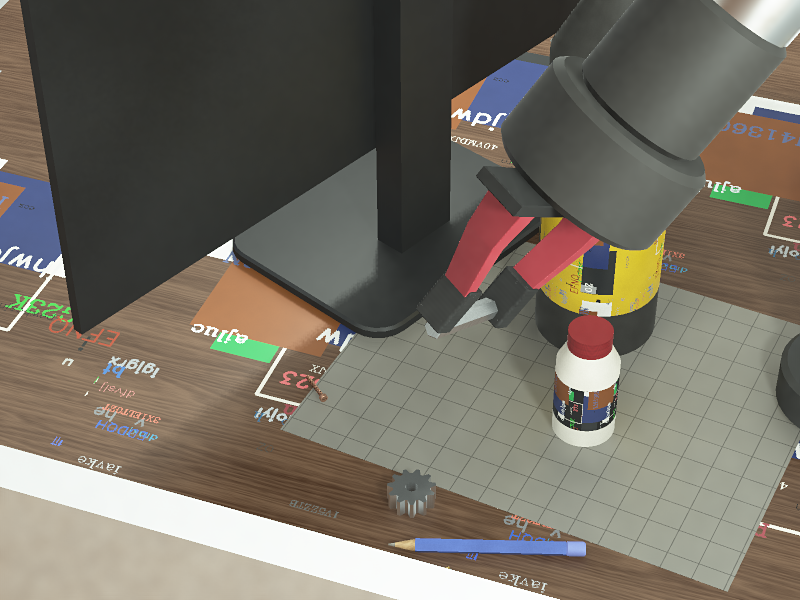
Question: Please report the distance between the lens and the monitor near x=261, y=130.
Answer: The distance between the lens and the monitor near x=261, y=130 is 1.22 metres.

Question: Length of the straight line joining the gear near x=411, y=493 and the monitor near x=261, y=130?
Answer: Measured point to point, the gear near x=411, y=493 and the monitor near x=261, y=130 are 0.26 metres apart.

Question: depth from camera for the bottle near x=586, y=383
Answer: From where the picture was taken, the bottle near x=586, y=383 is about 1.19 metres away.

